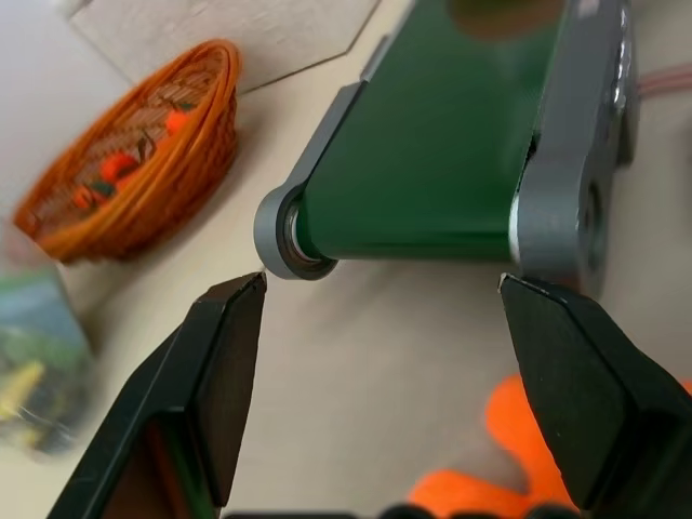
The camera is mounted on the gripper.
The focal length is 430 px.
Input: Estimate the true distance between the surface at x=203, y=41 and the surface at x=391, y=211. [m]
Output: Somewhere around 0.392 metres.
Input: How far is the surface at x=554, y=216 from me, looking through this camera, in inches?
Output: 3.4 inches, roughly.
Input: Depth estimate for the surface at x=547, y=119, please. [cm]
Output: Close to 10.5 centimetres.
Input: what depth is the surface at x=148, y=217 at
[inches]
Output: 12.1 inches, roughly.
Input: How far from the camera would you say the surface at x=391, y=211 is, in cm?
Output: 12.1 centimetres from the camera.
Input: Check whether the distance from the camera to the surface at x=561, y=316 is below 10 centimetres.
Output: Yes.
